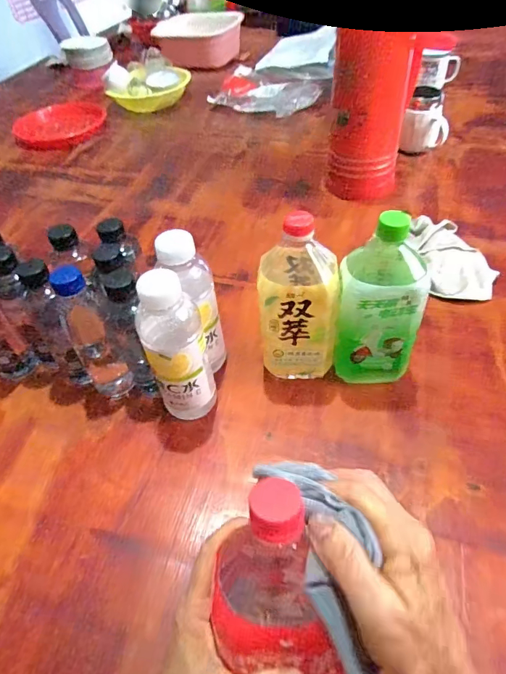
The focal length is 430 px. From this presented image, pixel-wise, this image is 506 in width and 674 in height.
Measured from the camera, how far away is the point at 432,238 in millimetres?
674

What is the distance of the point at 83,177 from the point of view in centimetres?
102.9

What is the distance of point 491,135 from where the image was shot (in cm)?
96.3

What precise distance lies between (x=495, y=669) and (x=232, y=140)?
1.079m

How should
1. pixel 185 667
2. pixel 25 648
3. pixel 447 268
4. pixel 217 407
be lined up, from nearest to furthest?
pixel 185 667 → pixel 25 648 → pixel 217 407 → pixel 447 268

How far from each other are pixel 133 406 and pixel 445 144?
0.862 meters

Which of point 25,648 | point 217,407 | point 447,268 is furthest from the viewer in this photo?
point 447,268

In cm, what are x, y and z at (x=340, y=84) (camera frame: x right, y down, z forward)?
(14.9, -43.0, 73.5)

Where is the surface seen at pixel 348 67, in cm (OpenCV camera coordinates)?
(15.9, -44.9, 71.8)

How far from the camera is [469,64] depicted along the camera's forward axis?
115.8 centimetres

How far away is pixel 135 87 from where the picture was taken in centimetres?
124.9

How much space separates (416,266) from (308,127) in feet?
2.642

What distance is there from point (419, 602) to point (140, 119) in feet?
4.315

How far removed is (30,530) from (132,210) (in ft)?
2.081

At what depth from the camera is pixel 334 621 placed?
23.3cm

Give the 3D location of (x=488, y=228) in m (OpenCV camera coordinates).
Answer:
(0.412, -0.189, 0.754)

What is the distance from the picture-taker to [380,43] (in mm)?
689

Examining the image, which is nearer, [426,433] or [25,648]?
[25,648]

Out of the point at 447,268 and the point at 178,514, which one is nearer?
the point at 178,514

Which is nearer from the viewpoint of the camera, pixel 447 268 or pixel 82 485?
pixel 82 485

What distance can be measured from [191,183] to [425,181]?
48.7 cm

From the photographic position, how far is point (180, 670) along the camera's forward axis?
269mm

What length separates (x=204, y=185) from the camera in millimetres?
920
